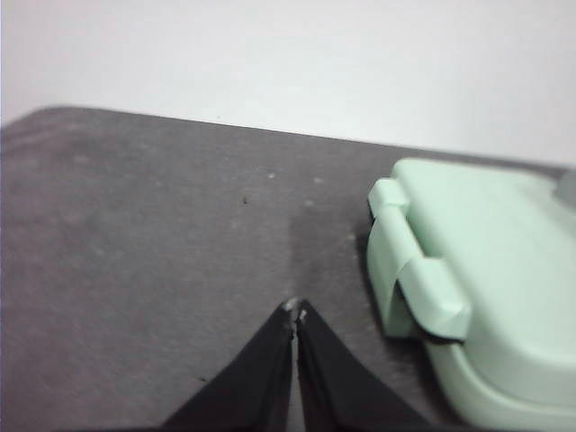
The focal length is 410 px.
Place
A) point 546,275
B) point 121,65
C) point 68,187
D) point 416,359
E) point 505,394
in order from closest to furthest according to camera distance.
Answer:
1. point 505,394
2. point 546,275
3. point 416,359
4. point 68,187
5. point 121,65

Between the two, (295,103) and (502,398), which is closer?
(502,398)

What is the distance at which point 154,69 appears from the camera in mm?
649

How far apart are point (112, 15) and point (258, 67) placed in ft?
0.738

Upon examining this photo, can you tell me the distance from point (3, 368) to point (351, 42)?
60.4 cm

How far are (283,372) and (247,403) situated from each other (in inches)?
0.97

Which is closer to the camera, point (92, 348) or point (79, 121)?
point (92, 348)

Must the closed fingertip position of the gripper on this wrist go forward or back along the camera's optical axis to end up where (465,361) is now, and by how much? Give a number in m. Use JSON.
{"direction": "forward", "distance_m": 0.100}

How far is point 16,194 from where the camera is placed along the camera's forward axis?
396mm

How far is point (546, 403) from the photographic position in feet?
0.656

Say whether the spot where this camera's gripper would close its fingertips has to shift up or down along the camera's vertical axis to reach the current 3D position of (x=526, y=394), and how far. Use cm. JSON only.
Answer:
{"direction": "down", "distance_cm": 5.7}

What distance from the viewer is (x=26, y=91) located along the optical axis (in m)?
0.661

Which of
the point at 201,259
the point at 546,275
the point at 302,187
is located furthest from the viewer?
the point at 302,187

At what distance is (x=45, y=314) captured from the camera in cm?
27.5

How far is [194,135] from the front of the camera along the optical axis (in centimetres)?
61.6

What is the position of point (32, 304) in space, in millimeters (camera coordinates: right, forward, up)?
(-179, 281, -60)

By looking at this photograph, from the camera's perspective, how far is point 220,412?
0.070 meters

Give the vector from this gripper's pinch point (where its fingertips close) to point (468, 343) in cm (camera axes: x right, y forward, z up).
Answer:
(9.4, 10.1, -4.0)

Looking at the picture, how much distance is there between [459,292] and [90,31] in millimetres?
643

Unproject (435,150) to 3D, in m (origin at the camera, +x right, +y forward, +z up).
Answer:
(0.252, 0.734, 0.118)

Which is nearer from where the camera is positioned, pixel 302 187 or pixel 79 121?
pixel 302 187

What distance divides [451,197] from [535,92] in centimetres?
49.6

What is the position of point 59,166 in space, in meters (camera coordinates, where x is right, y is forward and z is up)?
(-0.263, 0.461, 0.057)

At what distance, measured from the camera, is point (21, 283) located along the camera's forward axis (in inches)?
11.62

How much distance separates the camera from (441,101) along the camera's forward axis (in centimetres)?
69.9

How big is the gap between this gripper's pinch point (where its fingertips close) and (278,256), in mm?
252

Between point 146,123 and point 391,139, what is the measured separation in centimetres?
41.1
